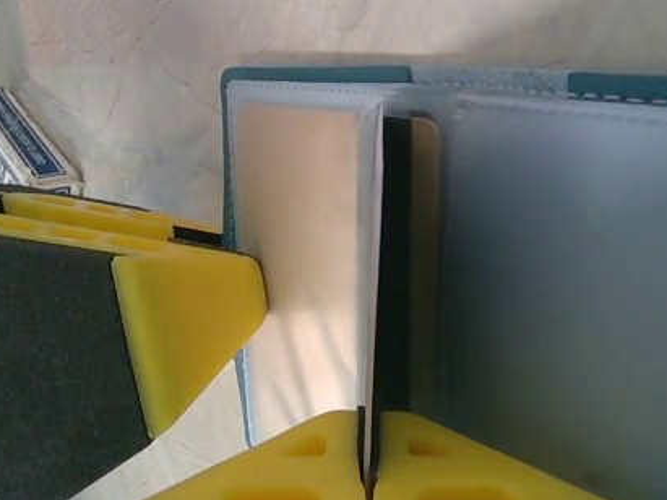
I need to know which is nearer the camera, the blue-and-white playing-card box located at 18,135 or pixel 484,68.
pixel 484,68
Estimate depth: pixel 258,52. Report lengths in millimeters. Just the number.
149
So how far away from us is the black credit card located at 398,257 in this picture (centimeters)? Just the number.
10.9
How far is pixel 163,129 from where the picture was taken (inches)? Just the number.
7.6
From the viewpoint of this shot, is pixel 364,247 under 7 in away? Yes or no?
yes
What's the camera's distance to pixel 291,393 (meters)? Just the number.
0.152
